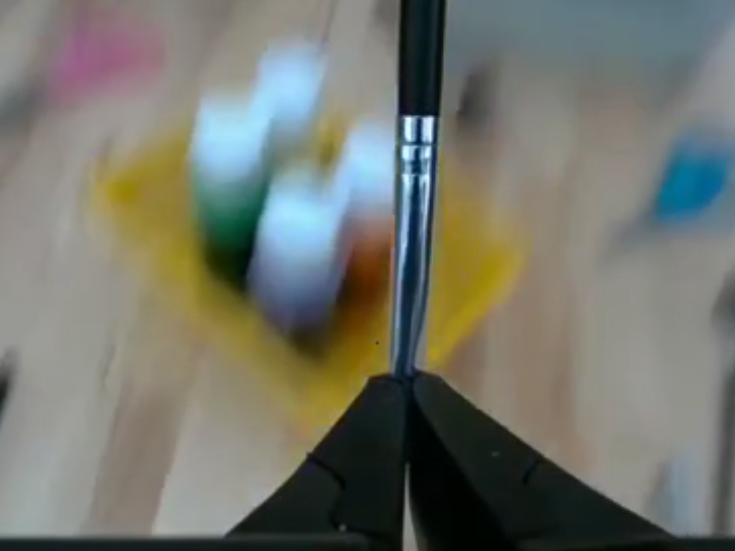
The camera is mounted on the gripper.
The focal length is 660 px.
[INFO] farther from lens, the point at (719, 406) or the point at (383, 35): The point at (383, 35).
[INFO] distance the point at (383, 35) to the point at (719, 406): 12 inches.
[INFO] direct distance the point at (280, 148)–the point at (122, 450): 6 inches.
